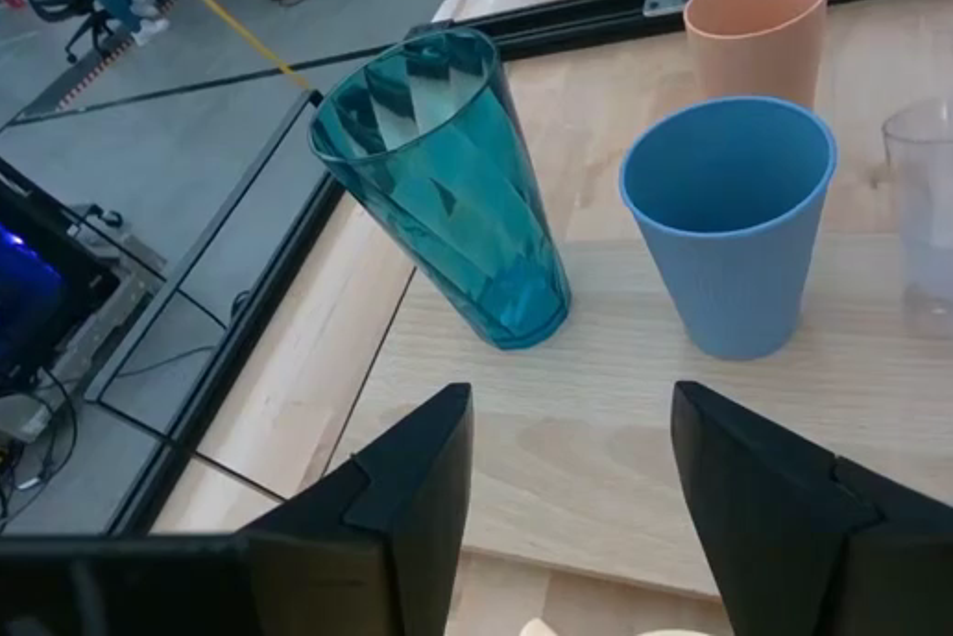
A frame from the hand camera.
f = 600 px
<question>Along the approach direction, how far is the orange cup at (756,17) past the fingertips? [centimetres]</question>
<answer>32.3</answer>
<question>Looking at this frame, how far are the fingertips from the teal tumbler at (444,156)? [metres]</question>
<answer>0.154</answer>
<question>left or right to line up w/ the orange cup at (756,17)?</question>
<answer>right</answer>
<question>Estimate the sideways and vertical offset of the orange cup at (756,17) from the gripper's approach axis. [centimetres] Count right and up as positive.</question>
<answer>13.9, 10.1</answer>
